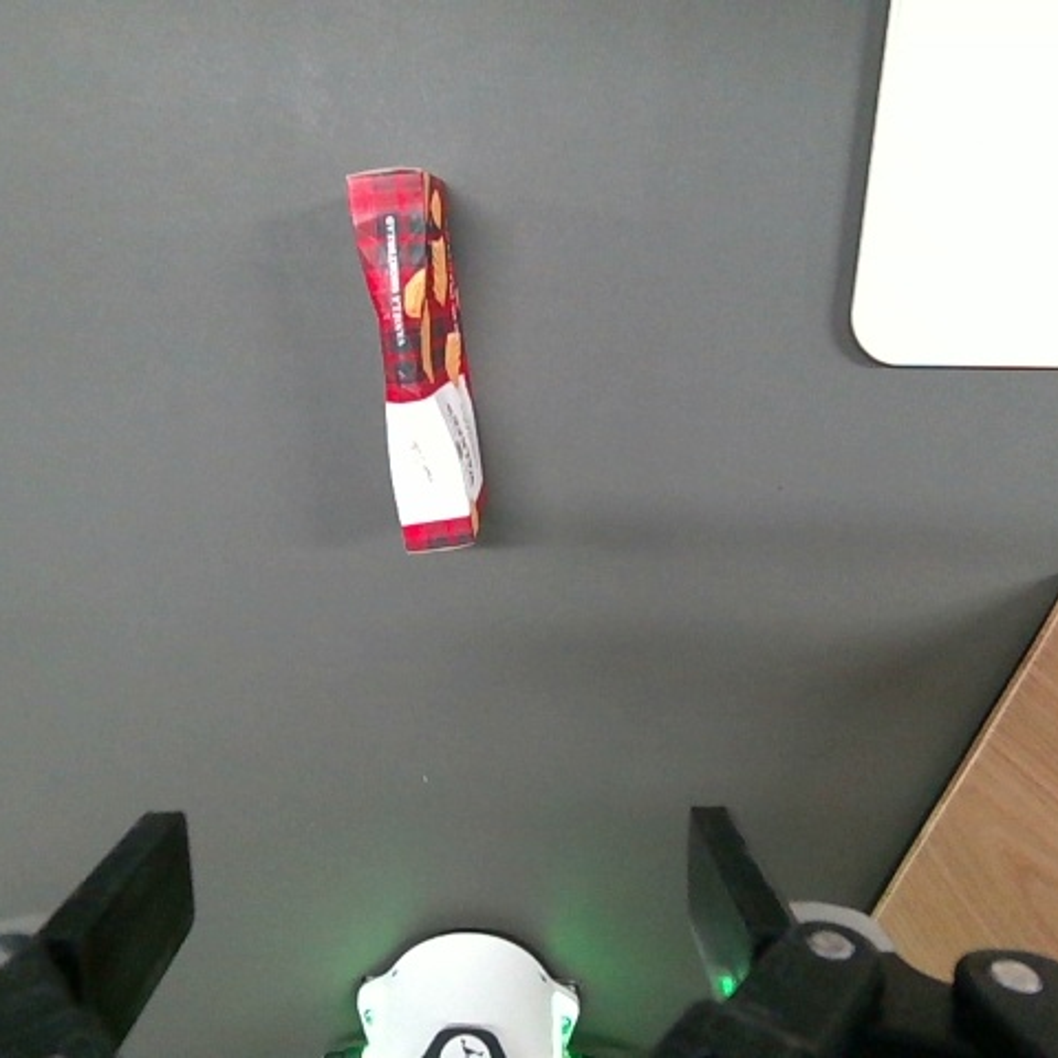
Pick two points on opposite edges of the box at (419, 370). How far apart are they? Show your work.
Physical size ~ 21.6 cm
Edge pixels: (393, 170), (443, 548)
Apparent size = sqrt((443 - 393)**2 + (548 - 170)**2) = 381 px
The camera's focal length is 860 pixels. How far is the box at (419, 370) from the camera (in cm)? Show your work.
Depth = focal length * physical size / apparent size = 860 * 21.6 / 381 = 48.8 cm
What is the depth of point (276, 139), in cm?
53.2
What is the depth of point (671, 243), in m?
0.547
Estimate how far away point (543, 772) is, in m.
0.667
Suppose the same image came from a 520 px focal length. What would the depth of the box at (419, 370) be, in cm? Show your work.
Depth = focal length * physical size / apparent size = 520 * 21.6 / 381 = 29.5 cm
